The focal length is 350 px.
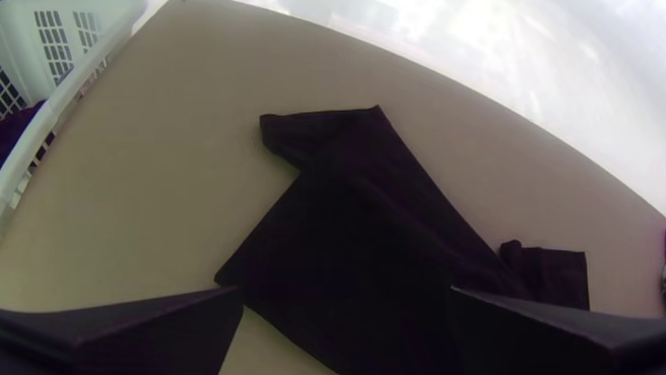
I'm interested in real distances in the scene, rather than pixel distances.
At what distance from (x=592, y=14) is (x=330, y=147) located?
627 mm

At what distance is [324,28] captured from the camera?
45.6 cm

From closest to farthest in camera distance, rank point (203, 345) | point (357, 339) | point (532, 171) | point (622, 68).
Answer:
1. point (203, 345)
2. point (357, 339)
3. point (532, 171)
4. point (622, 68)

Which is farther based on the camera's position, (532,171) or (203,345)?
(532,171)

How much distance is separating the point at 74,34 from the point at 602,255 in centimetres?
93.5

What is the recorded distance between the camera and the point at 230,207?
1.000 ft

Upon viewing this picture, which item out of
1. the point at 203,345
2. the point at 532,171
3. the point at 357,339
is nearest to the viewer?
the point at 203,345

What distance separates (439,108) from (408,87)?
0.158ft

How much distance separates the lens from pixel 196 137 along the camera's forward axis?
32.8cm

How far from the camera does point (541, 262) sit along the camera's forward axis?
0.360m

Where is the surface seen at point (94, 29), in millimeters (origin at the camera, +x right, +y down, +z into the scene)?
(-382, -259, 426)

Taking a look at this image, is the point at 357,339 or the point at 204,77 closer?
the point at 357,339

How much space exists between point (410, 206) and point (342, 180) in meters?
0.072

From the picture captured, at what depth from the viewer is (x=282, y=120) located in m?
0.352

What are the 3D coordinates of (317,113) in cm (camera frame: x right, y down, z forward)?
(-1.7, -8.0, 37.2)

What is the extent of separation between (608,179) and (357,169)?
0.525 m

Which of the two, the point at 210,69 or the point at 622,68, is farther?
the point at 622,68

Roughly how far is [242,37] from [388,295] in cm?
35.1

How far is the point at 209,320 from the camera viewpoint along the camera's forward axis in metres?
0.084

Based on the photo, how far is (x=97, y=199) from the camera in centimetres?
27.1

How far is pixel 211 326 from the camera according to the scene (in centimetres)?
8.5

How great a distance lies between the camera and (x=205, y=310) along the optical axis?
0.081 metres

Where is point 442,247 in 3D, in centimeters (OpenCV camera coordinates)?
(10.8, 5.8, 33.0)
